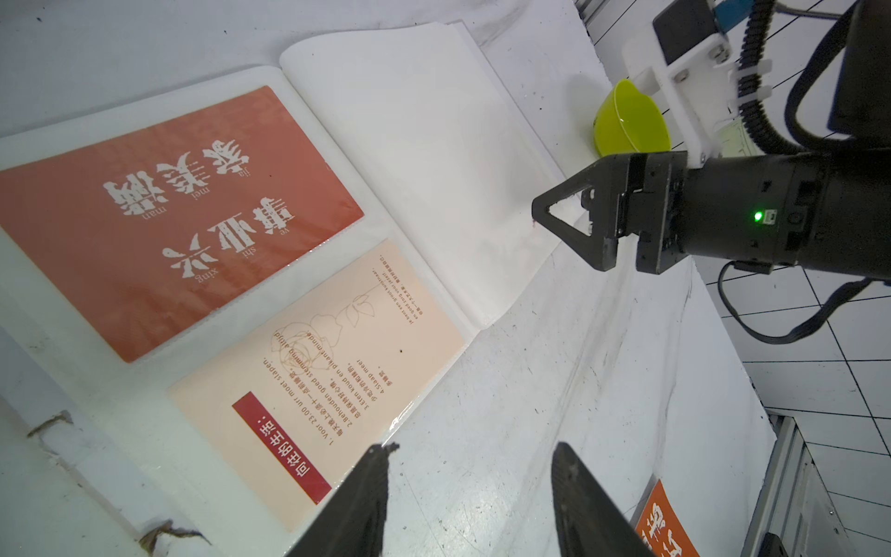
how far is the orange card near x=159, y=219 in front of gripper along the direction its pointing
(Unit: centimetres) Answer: Approx. 10 cm
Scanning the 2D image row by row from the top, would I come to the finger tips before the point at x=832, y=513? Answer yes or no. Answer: Yes
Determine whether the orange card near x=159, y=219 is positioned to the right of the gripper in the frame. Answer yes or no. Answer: No
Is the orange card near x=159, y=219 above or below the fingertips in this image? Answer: Above
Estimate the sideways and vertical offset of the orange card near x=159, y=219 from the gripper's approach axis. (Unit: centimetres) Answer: 16 cm to the left; 4 cm up
